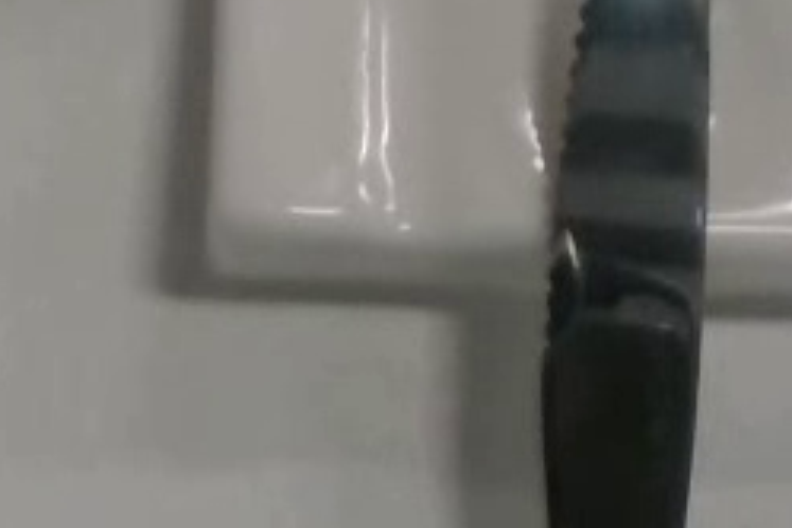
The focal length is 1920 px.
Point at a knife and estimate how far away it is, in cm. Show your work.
Pixel: (634, 135)
Opposite edges: (544, 432), (690, 442)
Span in pixels = √((690 - 544)² + (442 - 432)²) = 146 px
True span ≈ 1.7 cm
Distance from the camera = focal length × true span / span in pixels = 1920 × 1.7 / 146 = 22.4 cm
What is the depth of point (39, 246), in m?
0.230
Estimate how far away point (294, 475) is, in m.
0.231
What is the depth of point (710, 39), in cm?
22.0
